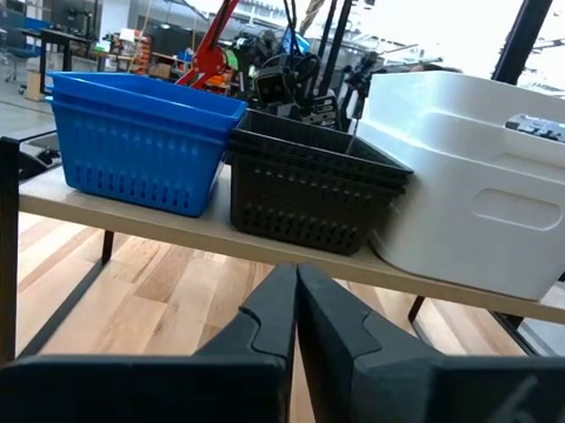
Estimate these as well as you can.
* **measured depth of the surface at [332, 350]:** 0.07 meters.
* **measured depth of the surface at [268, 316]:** 0.07 meters.
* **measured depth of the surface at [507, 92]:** 0.21 meters.
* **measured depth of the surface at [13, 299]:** 0.23 meters.
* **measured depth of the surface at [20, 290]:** 0.35 meters.
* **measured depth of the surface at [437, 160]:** 0.23 meters.
